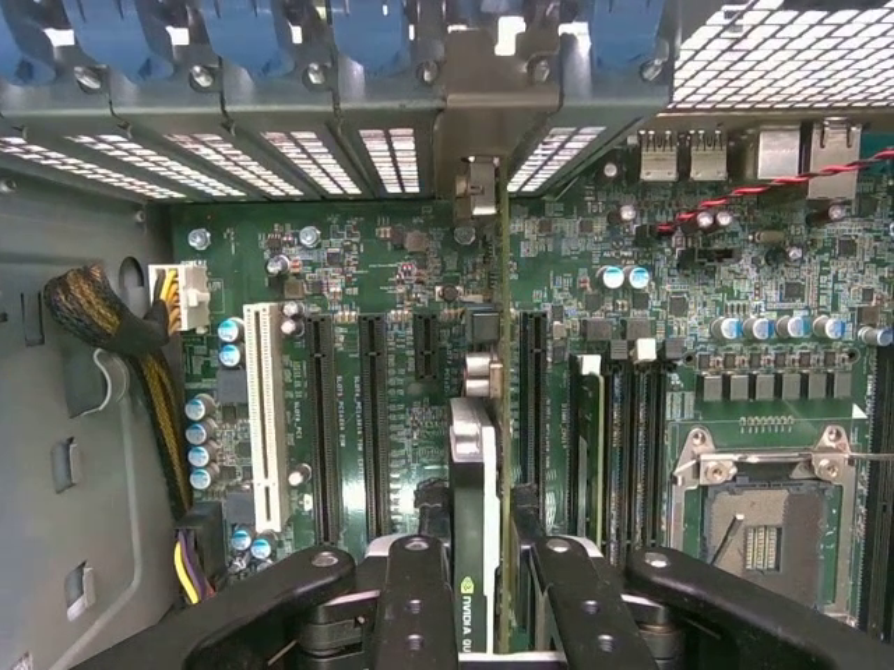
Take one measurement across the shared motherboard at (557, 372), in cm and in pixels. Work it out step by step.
Physical size ≈ 27.9 cm
Edge pixels: (183, 345), (881, 396)
Size in the image = √((881 - 183)² + (396 - 345)²) = 700 px
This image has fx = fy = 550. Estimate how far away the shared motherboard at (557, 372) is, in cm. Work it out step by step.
Depth = focal length · physical size / size in the image = 550 · 27.9 / 700 = 21.9 cm
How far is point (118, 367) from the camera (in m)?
0.170
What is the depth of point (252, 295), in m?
0.211
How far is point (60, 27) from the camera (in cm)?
9.4
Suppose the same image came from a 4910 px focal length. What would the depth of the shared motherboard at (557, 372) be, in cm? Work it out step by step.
Depth = focal length · physical size / size in the image = 4910 · 27.9 / 700 = 195.7 cm
